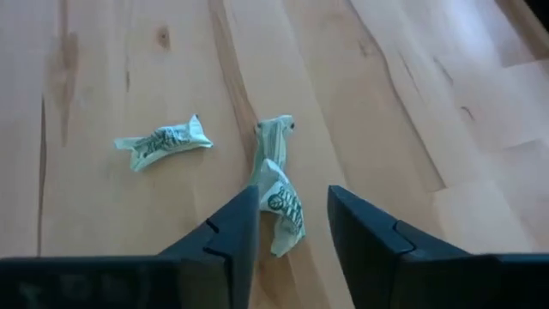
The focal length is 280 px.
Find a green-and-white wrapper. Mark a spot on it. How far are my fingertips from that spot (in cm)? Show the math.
Where the fingertips would meet: at (299, 201), depth ~ 10.9 cm
Green-and-white wrapper: at (182, 137), depth ~ 16.4 cm
Ahead = object depth - fingertip depth = 16.4 - 10.9 = 5.5 cm
Right of the fingertips ~ -6.3 cm
Down from the fingertips ~ -2.8 cm
Total distance = sqrt(ahead**2 + right**2 + down**2) = sqrt(5.5**2 + (-6.3)**2 + (-2.8)**2) = 8.8 cm
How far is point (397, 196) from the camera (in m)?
0.16
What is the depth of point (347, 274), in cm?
8.7
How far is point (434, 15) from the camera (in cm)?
21.2
